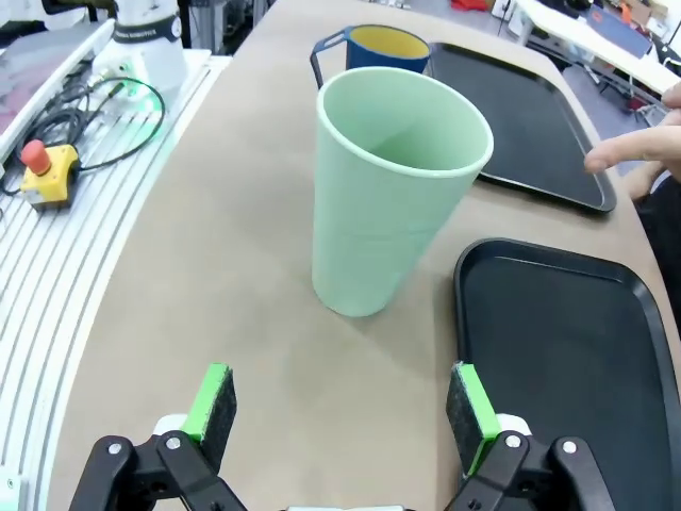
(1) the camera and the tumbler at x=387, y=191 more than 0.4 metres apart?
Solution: no
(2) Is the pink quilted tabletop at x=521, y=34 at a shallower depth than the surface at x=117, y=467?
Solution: The camera can't see the pink quilted tabletop from here.
